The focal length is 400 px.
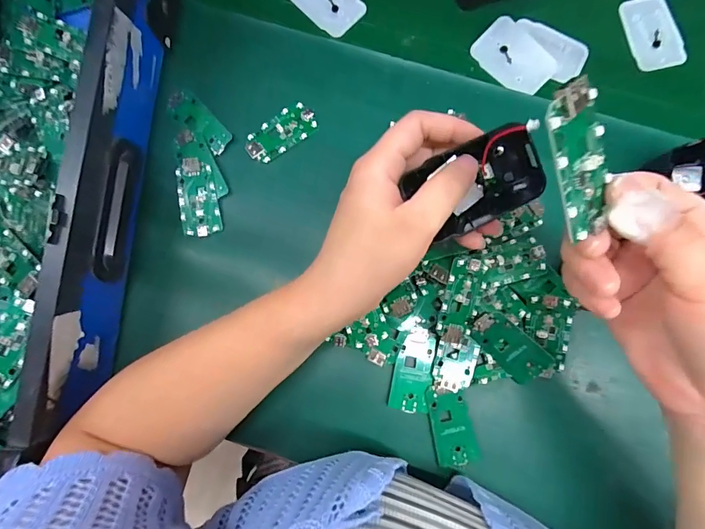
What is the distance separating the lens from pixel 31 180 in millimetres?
286

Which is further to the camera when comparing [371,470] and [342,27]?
[342,27]

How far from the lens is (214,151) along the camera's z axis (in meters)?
0.34

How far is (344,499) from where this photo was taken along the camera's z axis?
0.20 metres

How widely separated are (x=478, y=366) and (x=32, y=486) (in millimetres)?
287

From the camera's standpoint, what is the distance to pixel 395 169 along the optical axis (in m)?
0.21

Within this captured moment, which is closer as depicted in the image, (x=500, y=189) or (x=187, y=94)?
(x=500, y=189)

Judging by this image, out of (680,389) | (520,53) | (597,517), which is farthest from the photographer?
(520,53)

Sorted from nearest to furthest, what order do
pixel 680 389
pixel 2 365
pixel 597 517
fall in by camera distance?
1. pixel 680 389
2. pixel 2 365
3. pixel 597 517

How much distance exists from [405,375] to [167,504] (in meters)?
0.18

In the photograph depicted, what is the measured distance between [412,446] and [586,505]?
14.9 cm

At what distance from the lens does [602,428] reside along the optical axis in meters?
0.33

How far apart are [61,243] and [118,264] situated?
5.5 centimetres

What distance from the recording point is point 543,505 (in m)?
0.34

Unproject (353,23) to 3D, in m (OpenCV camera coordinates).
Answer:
(0.001, -0.222, 0.371)

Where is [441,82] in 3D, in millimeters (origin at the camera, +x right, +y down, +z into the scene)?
(77, -158, 349)

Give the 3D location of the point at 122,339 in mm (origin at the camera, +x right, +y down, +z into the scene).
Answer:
(-186, 60, 325)

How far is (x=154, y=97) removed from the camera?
339 mm

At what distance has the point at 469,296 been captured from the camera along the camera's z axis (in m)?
0.30

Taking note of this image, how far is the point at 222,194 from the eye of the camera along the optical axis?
1.112 feet

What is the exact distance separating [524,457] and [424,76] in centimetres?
34.6

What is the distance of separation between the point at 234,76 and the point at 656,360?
0.35 meters

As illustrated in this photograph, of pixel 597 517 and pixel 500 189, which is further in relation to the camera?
pixel 597 517
